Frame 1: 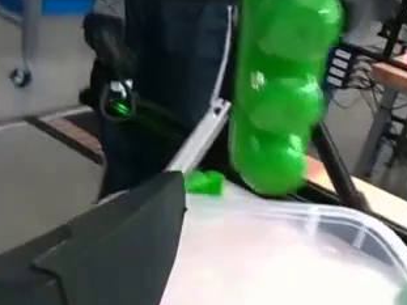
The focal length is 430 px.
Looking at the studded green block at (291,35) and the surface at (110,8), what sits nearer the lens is the studded green block at (291,35).
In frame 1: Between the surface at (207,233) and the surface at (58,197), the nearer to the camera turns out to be the surface at (207,233).
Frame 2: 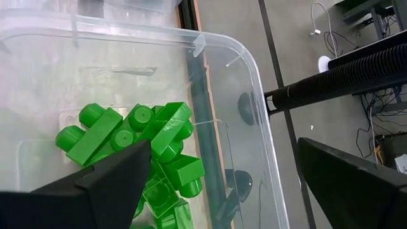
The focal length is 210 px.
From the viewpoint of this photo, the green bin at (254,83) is 0.18 m away.
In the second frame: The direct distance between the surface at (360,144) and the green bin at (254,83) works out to 2.48 m.
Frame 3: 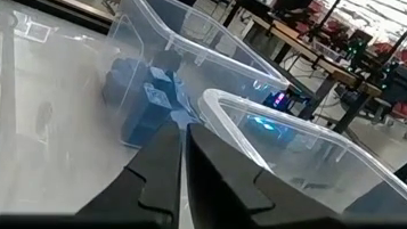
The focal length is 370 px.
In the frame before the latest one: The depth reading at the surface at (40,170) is 0.22 m.
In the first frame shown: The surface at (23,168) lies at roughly 2.30 m from the camera.
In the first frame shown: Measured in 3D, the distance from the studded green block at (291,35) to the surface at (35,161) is 2.42 m.
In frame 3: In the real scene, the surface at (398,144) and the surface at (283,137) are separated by 4.36 m, point to point.
